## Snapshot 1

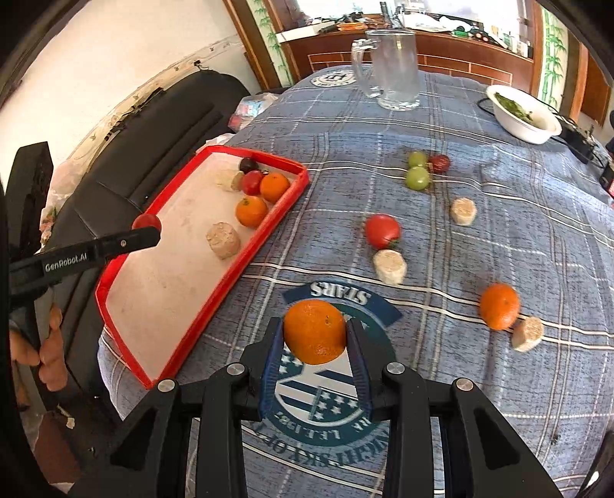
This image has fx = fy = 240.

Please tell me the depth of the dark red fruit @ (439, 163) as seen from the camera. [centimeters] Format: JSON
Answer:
{"answer_cm": 22.7}
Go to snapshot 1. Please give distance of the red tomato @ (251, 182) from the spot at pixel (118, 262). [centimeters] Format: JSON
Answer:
{"answer_cm": 24.1}
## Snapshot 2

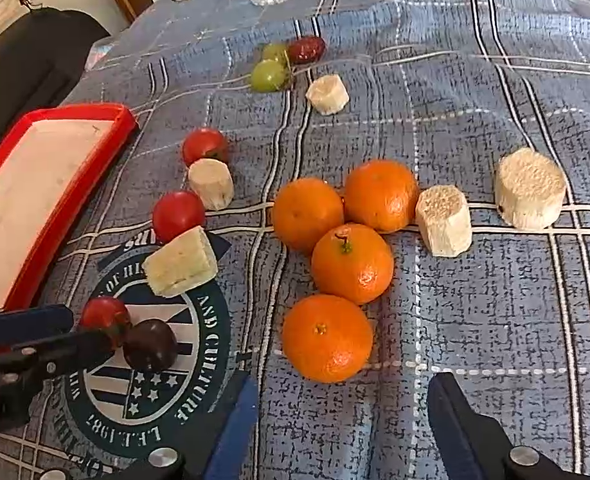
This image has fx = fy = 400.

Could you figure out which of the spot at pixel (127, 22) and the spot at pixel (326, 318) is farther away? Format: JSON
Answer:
{"answer": "spot at pixel (127, 22)"}
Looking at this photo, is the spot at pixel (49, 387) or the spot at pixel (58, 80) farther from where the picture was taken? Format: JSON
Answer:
{"answer": "spot at pixel (58, 80)"}
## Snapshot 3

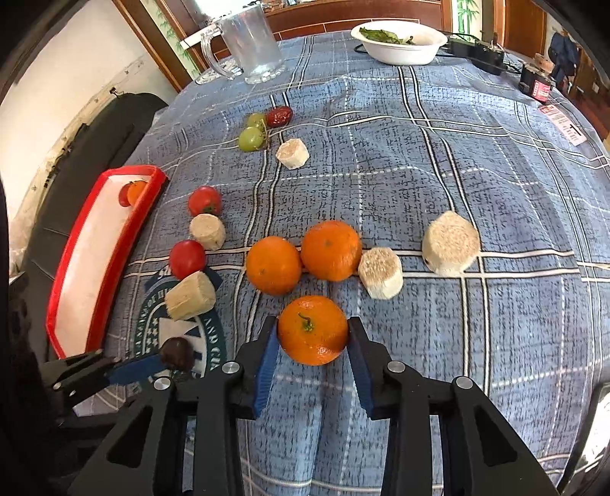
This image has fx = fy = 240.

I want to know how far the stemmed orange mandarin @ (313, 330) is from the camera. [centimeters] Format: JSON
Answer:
{"answer_cm": 10.2}
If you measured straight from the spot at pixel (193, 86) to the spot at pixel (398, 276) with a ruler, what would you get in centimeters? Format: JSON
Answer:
{"answer_cm": 61.5}
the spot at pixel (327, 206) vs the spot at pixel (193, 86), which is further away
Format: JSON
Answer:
{"answer": "spot at pixel (193, 86)"}
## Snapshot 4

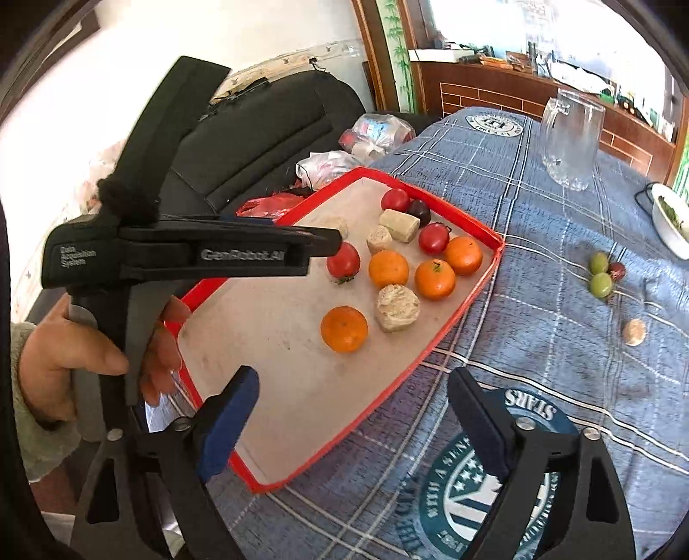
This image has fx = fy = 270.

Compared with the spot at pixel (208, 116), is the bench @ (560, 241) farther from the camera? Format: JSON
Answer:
{"answer": false}
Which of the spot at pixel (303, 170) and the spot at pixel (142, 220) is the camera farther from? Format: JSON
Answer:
{"answer": "spot at pixel (303, 170)"}
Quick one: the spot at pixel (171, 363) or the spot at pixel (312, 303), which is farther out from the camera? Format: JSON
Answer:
{"answer": "spot at pixel (312, 303)"}
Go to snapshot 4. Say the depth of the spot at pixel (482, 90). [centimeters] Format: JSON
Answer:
{"answer_cm": 73.4}
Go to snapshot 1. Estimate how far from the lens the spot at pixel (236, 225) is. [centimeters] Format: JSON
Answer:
{"answer_cm": 26.5}
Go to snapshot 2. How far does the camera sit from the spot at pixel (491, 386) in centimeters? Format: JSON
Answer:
{"answer_cm": 13.8}
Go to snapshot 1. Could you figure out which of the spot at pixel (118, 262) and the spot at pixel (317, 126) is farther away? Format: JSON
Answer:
{"answer": "spot at pixel (317, 126)"}
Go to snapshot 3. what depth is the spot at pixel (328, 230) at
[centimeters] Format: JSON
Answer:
{"answer_cm": 13.3}
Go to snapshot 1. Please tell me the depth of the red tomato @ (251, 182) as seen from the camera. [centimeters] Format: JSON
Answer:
{"answer_cm": 26.2}
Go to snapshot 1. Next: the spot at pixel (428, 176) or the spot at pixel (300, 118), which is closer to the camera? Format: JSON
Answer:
{"answer": "spot at pixel (428, 176)"}
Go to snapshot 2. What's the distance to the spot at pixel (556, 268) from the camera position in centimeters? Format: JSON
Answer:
{"answer_cm": 15.5}
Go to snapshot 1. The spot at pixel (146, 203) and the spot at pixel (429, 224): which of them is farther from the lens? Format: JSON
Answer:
{"answer": "spot at pixel (146, 203)"}
